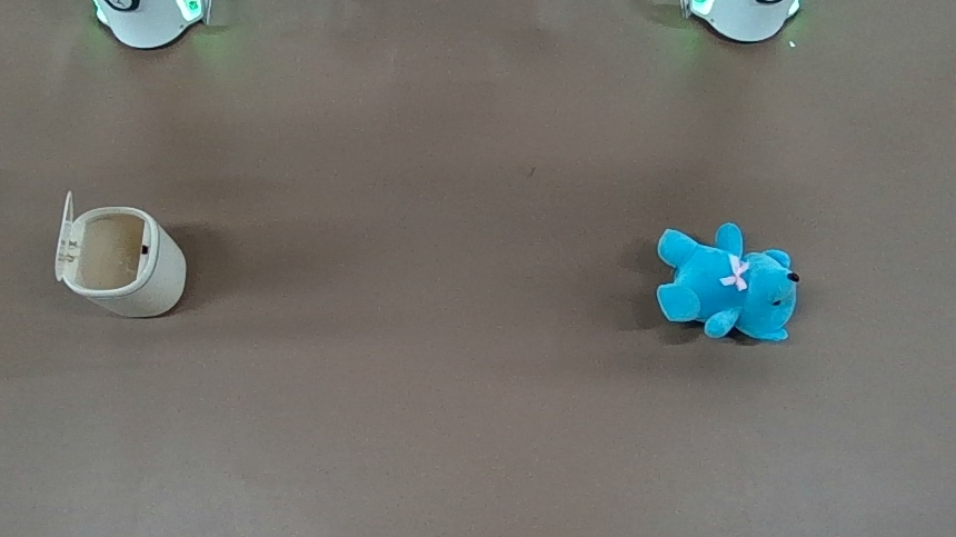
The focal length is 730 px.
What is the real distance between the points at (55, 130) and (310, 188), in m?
0.454
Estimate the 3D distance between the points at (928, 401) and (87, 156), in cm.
135.8
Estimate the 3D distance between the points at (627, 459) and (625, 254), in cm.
31.2
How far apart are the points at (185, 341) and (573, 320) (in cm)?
58.6
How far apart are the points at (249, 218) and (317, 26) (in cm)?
38.7
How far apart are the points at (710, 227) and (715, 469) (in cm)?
36.8
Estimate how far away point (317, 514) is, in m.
1.013
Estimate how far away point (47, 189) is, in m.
1.203
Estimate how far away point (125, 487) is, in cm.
102.8
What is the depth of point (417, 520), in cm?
100.8
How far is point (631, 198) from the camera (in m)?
1.171
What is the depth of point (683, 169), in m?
1.188
